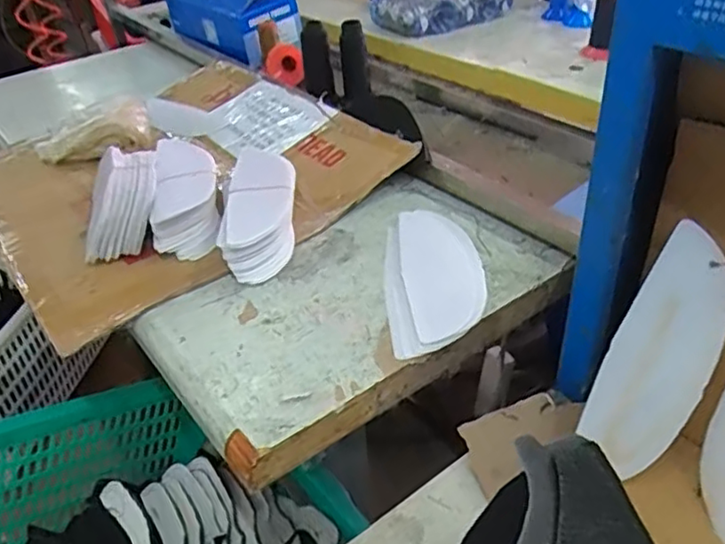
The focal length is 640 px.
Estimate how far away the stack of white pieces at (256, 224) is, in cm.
77.8
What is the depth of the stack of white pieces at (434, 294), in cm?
66.3
